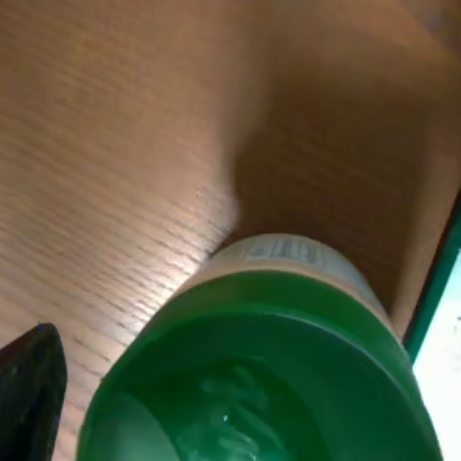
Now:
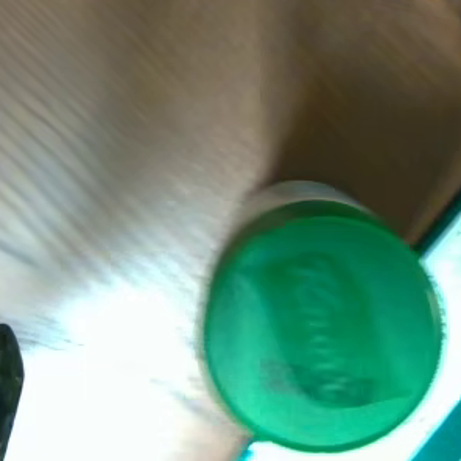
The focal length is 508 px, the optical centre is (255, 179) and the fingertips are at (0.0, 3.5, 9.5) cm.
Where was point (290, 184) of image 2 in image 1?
[249, 242]
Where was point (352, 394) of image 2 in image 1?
out of view
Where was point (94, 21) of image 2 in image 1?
out of view
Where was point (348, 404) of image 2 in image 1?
out of view
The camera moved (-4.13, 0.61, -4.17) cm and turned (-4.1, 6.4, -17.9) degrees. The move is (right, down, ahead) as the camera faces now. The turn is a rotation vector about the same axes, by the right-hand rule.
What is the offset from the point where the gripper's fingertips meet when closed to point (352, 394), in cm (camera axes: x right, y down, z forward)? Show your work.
Same point in image 1: out of view, so can't triangulate
Depth ~ 13.7 cm
Right of the camera = (x - centre x) * depth / focal length = (352 - 255) * 13.7 / 508 = 2.6 cm
Down from the camera = (y - centre y) * depth / focal length = (394 - 179) * 13.7 / 508 = 5.8 cm
From the fingertips = (right, down, depth) - fingertips = (2.6, 5.8, 13.7) - (0.0, 3.5, 9.5) = (2.6, 2.3, 4.2) cm
Between the fingers? no
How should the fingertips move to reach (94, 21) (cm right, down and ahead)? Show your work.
Same point in image 1: out of view, so can't triangulate
Depth ~ 20.5 cm
Right of the camera ~ -6.6 cm
Down from the camera ~ -6.5 cm
From the fingertips = (right, down, depth) - fingertips = (-6.6, -6.5, 20.5) - (0.0, 3.5, 9.5) = (-6.6, -10.0, 11.0) cm
Between the fingers? no
